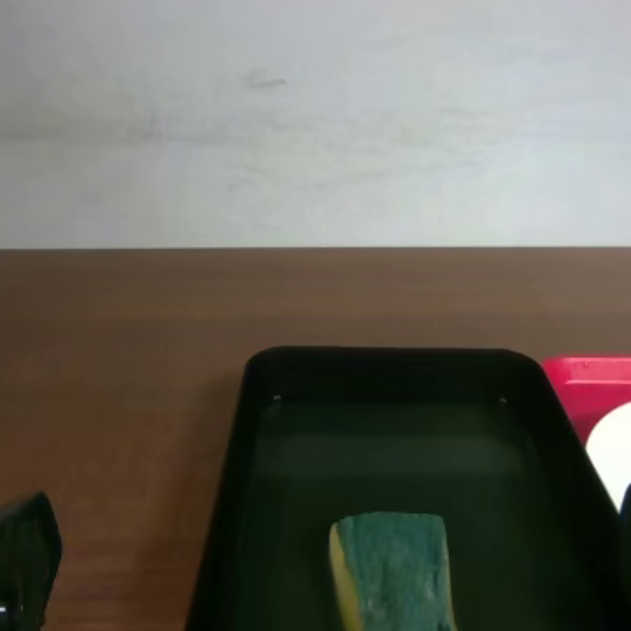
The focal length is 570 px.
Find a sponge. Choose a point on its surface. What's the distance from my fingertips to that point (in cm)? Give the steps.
Where the fingertips would meet: pixel (336, 518), depth ≈ 9.5 cm
Sponge: pixel (388, 549), depth ≈ 25.3 cm
Forward = object depth − fingertip depth = 25.3 − 9.5 = 15.8 cm
Right of the fingertips ≈ 2.1 cm
Down from the fingertips ≈ 7.0 cm
Straight-line distance = √(forward² + right² + down²) = √(15.8² + 2.1² + 7.0²) = 17.4 cm
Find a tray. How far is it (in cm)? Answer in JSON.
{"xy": [598, 382], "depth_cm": 40.8}
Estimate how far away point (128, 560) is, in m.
0.28
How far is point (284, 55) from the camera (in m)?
0.53
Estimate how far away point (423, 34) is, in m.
0.52
